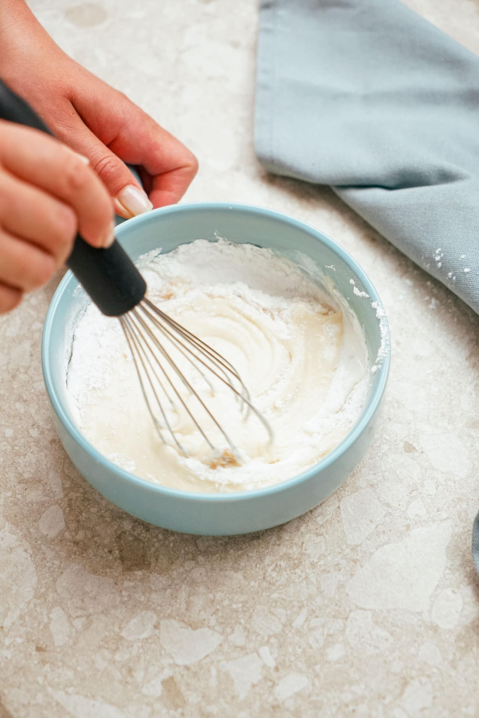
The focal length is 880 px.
20 cm: is the light blue ceramic bowl @ column 240, row 503 farther than that from the camera? (yes/no)
Answer:
yes
Is point column 460, row 616 nearer the camera than point column 224, row 45, or is it the reverse?
Answer:
Closer: point column 460, row 616
The glaze mixture in bowl @ column 263, row 350 and point column 400, row 234: distance?
Answer:
Close to 11.0 cm.
Find the distance between the bowl rim @ column 217, row 495 and the light blue ceramic bowl @ column 240, row 503.
Answer:
approx 1.1 cm
Is the separation between point column 400, row 234 and the camera under 30 cm? (yes/no)
Answer:
no
how far away is the bowl rim from the camera in this shot
Answer:
The camera is 38.8 cm from the bowl rim.
Compute the depth of the metal whisk wire @ column 158, row 373 in camera coordinates.
Answer:
47.3 cm or so.
